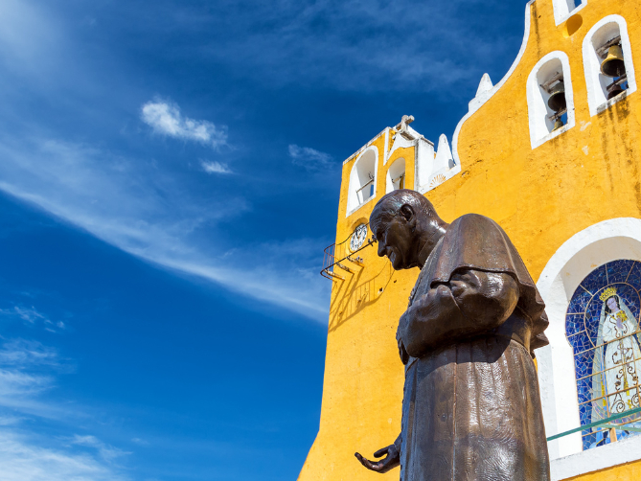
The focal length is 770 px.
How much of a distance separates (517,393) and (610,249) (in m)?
6.73

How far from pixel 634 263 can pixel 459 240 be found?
21.5 ft

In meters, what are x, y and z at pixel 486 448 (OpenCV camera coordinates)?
(0.58, 0.73, 2.70)

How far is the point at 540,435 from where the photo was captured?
295 cm

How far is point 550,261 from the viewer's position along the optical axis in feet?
30.8

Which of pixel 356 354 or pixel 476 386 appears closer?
pixel 476 386

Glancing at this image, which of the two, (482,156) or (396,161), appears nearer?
(482,156)

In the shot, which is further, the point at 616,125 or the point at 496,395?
the point at 616,125

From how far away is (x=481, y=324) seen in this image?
287cm

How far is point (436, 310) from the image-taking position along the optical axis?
2910mm

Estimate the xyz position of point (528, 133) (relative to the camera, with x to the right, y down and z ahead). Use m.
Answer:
(2.91, -1.49, 10.59)

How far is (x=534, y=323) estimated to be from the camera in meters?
3.28

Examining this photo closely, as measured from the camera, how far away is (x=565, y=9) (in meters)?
11.1

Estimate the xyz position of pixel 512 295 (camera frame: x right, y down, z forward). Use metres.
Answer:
(0.73, 0.21, 2.89)

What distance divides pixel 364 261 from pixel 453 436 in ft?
32.8

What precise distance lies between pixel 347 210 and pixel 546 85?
15.0 feet

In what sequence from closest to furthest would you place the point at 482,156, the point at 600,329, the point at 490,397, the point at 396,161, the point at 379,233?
the point at 490,397
the point at 379,233
the point at 600,329
the point at 482,156
the point at 396,161

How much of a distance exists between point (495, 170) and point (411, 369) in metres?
8.14

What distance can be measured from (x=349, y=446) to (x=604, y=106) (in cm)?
584

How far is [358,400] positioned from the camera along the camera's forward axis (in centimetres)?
1141

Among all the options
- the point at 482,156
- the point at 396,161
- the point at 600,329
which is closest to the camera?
the point at 600,329

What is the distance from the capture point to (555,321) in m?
9.21

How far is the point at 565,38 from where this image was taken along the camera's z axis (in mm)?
10802
